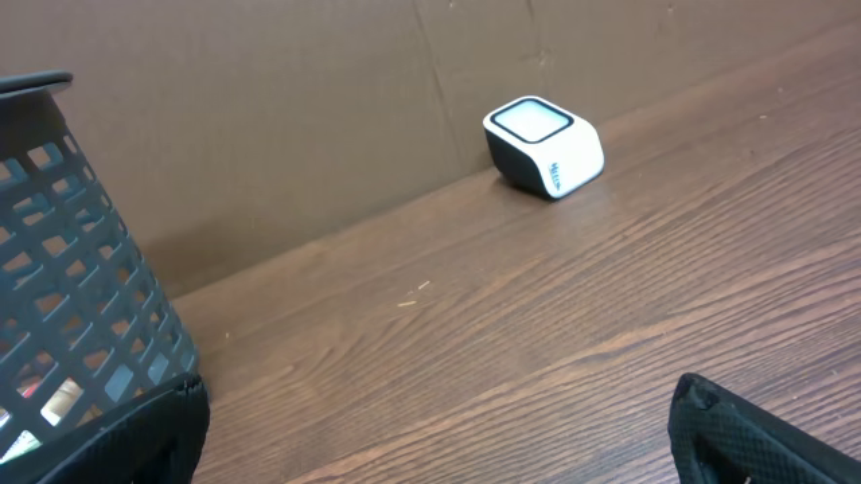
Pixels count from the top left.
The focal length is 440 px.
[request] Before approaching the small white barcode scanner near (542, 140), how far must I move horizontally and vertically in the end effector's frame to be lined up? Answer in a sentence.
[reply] The sideways and vertical offset from the gripper's axis to the small white barcode scanner near (542, 140) is 12.2 centimeters right and 3.9 centimeters down.
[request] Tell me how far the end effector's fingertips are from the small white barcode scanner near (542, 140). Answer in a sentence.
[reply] The small white barcode scanner near (542, 140) sits 43.5 centimeters from the gripper's fingertips.
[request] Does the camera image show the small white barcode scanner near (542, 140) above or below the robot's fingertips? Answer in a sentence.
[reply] In the camera image, the small white barcode scanner near (542, 140) is above the robot's fingertips.
